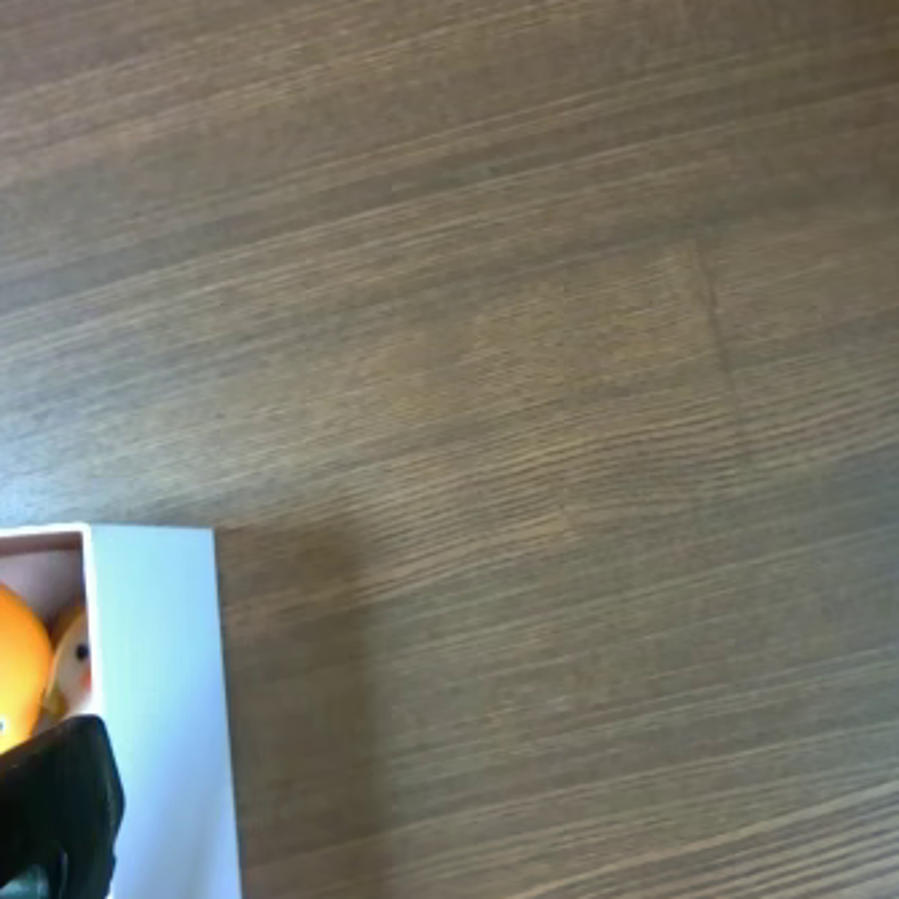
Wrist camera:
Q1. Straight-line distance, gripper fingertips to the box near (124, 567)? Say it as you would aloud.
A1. twenty-one centimetres

